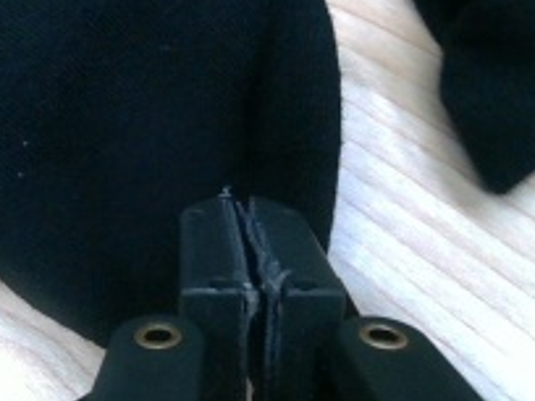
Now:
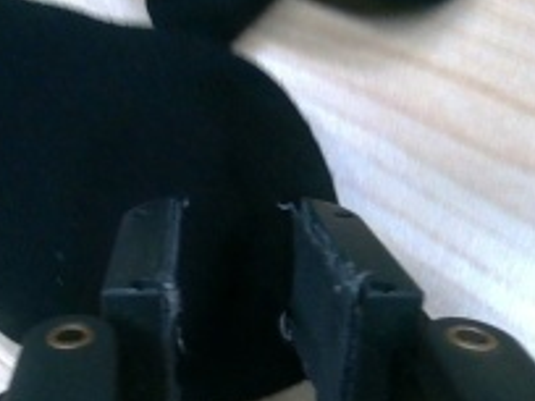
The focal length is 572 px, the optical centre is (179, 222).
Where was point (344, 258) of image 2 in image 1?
on the gripper
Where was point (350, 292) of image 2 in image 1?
on the gripper
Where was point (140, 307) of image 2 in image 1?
on the gripper
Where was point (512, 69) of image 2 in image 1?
out of view
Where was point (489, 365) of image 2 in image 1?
on the gripper
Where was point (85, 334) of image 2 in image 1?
on the gripper
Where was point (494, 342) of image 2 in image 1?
on the gripper
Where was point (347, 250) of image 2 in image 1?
on the gripper
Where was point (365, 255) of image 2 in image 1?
on the gripper
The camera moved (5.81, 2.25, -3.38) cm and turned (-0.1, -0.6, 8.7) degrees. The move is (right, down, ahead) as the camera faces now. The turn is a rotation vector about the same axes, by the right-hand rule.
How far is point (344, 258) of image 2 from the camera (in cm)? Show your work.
In image 1: it moves with the camera, so can't triangulate
Depth: about 7.9 cm
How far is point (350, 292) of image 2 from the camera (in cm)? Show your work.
In image 1: it moves with the camera, so can't triangulate
Depth: about 7.4 cm
